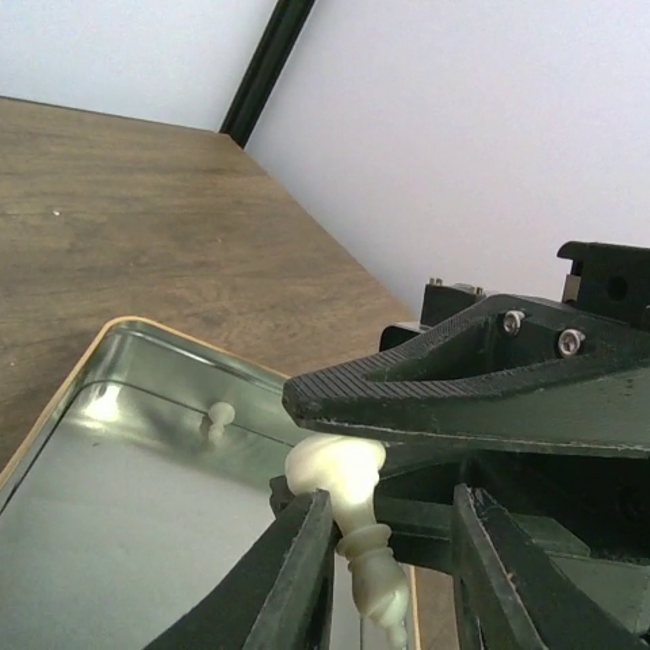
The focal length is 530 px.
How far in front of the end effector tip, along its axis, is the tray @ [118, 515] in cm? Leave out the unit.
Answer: 12.4
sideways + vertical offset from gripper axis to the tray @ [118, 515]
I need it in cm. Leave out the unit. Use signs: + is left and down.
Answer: 13.4, 12.0
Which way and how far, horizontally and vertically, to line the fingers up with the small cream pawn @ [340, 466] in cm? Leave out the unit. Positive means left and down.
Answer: 1.0, -0.9
